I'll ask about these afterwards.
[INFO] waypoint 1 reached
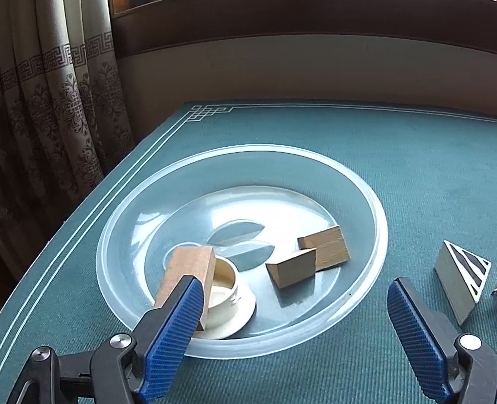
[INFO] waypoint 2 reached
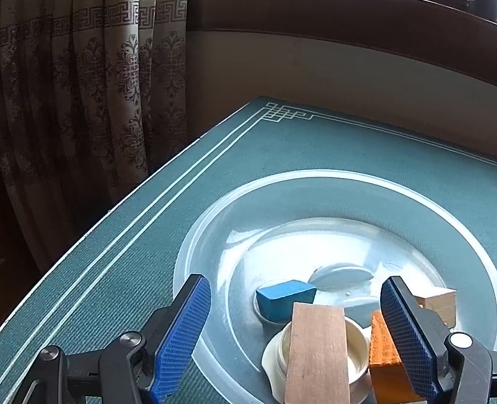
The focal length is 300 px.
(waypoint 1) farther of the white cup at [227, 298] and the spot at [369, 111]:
spot at [369, 111]
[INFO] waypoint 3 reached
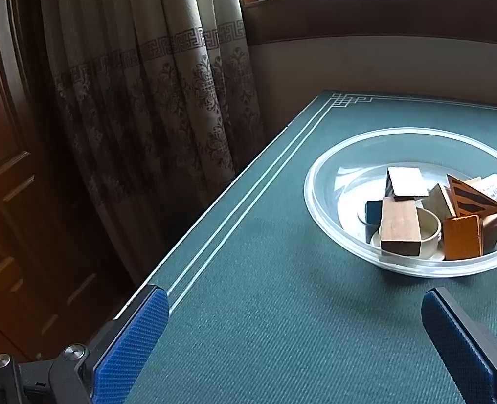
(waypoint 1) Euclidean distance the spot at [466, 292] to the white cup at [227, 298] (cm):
14.9
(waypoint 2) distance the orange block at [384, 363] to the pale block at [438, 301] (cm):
7.9
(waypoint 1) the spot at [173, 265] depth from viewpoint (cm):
18.0
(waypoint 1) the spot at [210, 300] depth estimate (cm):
17.2
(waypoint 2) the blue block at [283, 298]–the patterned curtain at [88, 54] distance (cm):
62.8
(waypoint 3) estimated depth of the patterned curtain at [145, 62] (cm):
70.0
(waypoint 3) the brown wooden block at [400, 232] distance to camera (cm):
18.0
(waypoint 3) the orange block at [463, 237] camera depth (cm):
18.1
